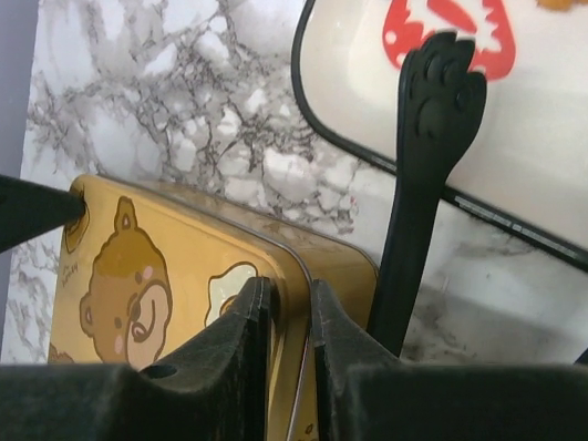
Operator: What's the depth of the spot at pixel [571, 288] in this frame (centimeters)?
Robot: I'd say 14 cm.
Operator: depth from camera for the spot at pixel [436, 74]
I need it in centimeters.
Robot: That's 13 cm.
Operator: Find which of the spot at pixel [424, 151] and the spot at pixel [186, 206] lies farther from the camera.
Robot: The spot at pixel [186, 206] is the farther one.
